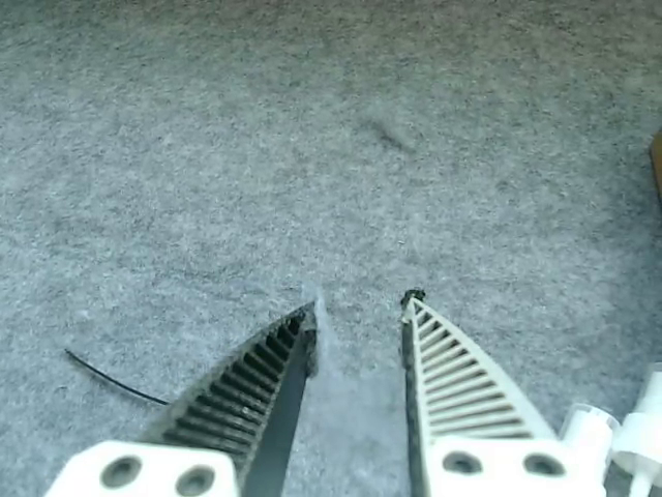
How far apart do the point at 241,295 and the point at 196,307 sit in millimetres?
21

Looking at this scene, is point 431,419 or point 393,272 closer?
point 431,419

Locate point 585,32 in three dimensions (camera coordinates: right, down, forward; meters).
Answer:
(0.161, -0.135, 0.294)

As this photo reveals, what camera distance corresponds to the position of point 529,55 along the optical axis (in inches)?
11.28

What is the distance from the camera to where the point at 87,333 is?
0.212m

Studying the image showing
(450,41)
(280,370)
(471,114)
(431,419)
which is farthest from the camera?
(450,41)

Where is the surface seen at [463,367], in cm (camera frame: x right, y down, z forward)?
(2.9, 2.6, 10.3)

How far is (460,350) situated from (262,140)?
190 millimetres

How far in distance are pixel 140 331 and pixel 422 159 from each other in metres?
0.164

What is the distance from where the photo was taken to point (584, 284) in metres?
0.211

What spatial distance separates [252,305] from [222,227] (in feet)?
0.155

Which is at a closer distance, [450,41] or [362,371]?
[362,371]

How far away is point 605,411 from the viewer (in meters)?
0.184

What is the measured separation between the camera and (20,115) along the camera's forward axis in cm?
28.4

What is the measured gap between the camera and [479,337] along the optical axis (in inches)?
7.92

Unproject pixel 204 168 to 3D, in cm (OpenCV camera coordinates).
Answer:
(-6.9, -4.4, 25.6)

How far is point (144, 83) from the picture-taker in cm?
29.3

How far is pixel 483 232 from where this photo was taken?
0.226 m

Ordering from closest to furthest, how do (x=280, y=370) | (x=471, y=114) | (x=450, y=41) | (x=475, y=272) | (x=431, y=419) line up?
(x=431, y=419) < (x=280, y=370) < (x=475, y=272) < (x=471, y=114) < (x=450, y=41)

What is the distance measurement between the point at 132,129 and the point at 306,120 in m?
0.102

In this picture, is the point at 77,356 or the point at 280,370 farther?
the point at 77,356

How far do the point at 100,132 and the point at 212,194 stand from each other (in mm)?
86

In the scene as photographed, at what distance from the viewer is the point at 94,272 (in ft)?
0.745
